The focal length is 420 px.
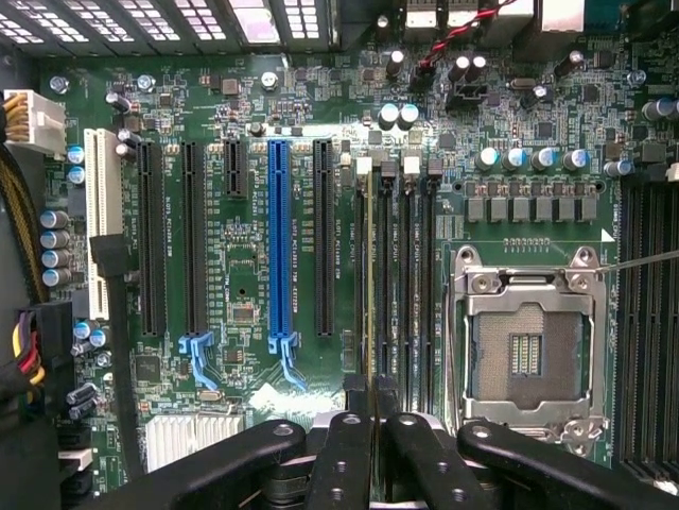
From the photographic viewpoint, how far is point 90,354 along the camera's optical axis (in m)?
0.204

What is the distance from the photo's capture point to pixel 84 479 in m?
0.202

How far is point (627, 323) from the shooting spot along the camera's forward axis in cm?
19.3

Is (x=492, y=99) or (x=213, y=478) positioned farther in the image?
(x=492, y=99)

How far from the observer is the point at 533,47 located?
0.585ft

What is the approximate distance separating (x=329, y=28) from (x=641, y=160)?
153 millimetres

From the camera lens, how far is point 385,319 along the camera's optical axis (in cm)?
19.8

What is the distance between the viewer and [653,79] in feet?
0.636

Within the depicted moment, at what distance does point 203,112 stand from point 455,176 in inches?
4.86

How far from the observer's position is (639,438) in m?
0.199

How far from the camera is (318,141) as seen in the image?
0.190 meters

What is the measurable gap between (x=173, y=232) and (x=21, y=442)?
0.104 m

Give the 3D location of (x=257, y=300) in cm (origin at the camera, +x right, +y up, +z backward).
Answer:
(-3.9, -1.9, -20.1)

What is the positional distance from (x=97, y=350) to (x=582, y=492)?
207 mm

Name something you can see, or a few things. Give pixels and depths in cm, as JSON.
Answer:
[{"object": "ram", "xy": [367, 277], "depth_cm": 19.4}, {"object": "processor socket", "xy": [528, 356], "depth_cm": 19.9}]

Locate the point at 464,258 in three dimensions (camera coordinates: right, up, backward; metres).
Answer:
(0.060, 0.001, -0.198)

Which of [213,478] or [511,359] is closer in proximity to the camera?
[213,478]
